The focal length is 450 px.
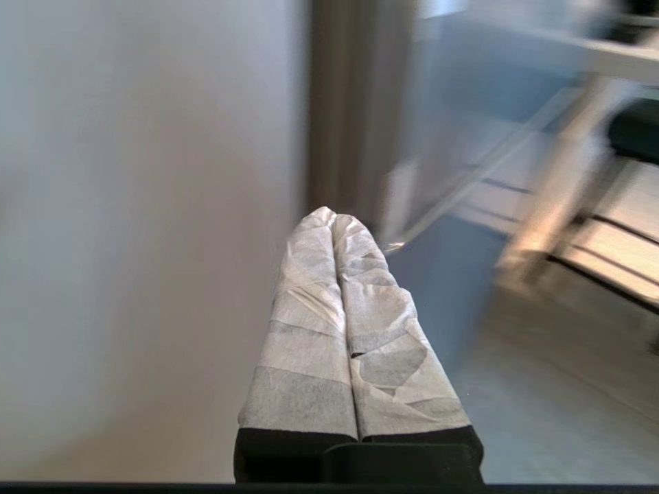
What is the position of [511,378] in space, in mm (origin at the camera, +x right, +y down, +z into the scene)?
(477, 349, 1230)

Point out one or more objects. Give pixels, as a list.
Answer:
- pale cabinet panel [58, 239]

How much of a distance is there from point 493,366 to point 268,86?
1.145 meters

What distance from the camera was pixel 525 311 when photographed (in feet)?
4.622

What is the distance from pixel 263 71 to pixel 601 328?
141.6 centimetres

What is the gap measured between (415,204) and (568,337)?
109.1 cm

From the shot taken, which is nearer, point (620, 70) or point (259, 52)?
point (259, 52)

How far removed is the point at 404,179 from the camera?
0.438m

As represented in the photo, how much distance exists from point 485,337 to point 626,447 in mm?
396

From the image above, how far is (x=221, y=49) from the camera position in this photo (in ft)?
0.882

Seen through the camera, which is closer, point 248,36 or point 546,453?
point 248,36

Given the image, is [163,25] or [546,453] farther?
[546,453]

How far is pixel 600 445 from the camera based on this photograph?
1.119m

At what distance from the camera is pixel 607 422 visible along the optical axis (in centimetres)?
116.5

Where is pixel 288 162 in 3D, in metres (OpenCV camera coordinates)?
(-0.035, -0.069, 0.366)

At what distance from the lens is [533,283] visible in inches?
58.80

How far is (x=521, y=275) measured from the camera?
1.515 meters

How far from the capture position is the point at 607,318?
4.634 feet
